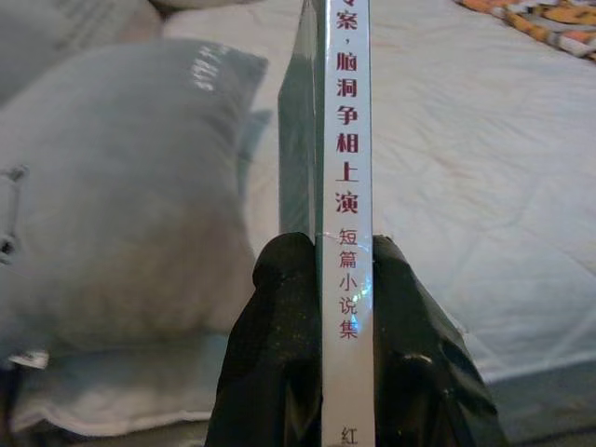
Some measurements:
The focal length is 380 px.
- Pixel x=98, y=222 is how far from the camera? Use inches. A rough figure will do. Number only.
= 10
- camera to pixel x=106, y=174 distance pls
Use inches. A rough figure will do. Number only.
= 10
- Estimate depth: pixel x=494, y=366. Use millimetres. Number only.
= 362
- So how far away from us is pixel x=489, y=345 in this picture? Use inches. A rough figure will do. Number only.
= 14
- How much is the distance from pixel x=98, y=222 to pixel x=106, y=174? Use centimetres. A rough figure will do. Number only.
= 4
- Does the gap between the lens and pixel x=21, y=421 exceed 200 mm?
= yep
